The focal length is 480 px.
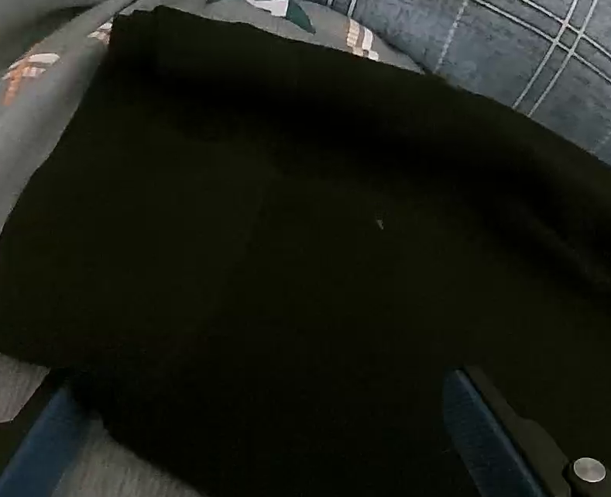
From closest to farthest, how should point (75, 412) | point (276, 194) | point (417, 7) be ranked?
point (75, 412) → point (276, 194) → point (417, 7)

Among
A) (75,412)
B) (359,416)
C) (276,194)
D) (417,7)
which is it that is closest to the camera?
(75,412)

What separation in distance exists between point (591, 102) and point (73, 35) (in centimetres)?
34.7

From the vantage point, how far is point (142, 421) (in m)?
0.110

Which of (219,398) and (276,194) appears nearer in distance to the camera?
(219,398)

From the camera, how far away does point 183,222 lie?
0.466 ft

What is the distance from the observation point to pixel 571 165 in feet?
0.616

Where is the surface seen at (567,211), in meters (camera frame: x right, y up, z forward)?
(0.115, 0.016, 0.188)

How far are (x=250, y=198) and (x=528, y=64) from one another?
0.840 feet

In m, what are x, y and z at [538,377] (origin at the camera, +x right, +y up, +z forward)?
(0.086, -0.047, 0.158)

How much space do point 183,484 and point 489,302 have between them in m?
0.120

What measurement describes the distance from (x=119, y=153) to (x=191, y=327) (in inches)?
2.71

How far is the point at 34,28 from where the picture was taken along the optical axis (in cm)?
17.4

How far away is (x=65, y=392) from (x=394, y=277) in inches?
4.17

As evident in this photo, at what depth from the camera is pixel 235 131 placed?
0.552 feet

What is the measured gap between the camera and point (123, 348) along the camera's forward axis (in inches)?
4.48

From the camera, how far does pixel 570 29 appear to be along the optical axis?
0.275 m

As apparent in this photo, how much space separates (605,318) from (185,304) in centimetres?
17.8

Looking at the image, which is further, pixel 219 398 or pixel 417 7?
pixel 417 7

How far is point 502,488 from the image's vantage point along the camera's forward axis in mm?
81

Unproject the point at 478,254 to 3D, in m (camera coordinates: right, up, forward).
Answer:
(0.066, -0.003, 0.177)

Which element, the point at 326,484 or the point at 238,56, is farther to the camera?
the point at 238,56

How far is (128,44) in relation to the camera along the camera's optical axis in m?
0.154
